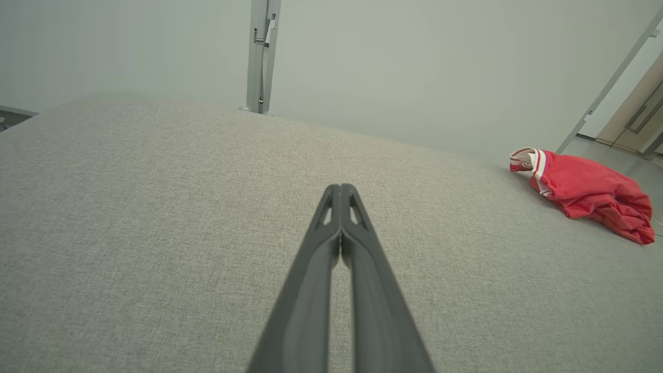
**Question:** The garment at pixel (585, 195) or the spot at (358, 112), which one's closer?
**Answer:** It looks like the garment at pixel (585, 195) is nearer.

